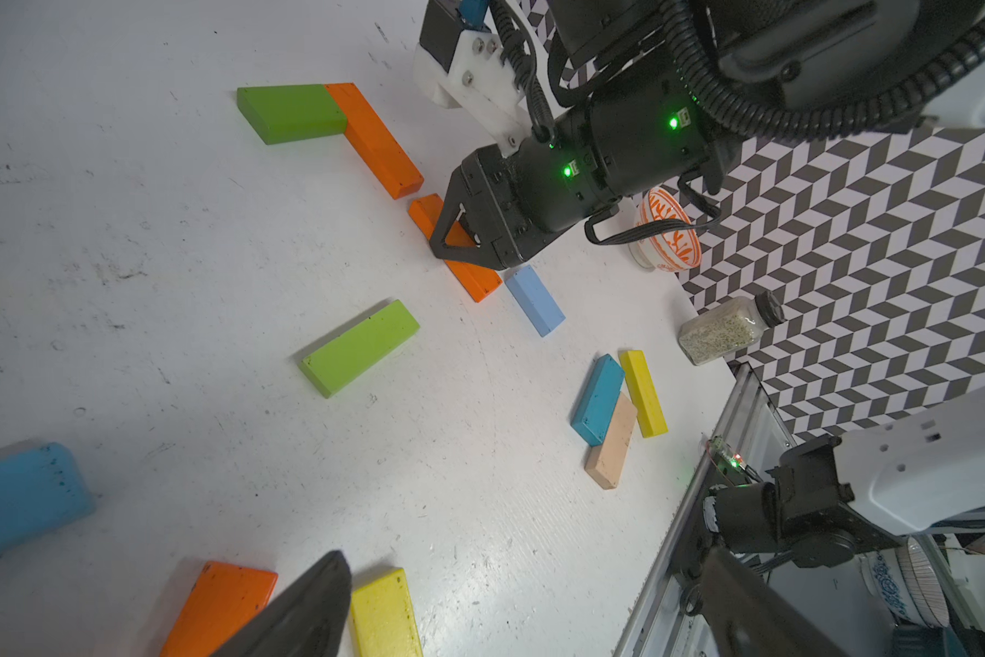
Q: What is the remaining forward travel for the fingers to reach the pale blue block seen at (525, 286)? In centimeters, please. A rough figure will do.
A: 27 cm.
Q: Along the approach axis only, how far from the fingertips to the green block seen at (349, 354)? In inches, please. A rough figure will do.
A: 5 in.
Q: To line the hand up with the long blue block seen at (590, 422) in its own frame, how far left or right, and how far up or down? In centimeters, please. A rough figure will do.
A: 7 cm to the right, 11 cm down.
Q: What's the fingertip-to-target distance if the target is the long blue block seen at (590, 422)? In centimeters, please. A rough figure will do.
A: 24 cm.
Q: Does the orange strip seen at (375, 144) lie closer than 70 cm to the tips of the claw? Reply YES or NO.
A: YES.
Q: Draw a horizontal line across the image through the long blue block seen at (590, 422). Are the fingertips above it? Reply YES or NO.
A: NO.
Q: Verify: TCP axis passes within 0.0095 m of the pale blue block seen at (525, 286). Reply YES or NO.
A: NO.
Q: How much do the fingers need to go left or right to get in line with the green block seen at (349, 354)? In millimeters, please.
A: 100 mm to the left.
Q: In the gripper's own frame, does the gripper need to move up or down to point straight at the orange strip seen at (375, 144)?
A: Up.
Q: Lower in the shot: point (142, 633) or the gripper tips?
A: Point (142, 633).
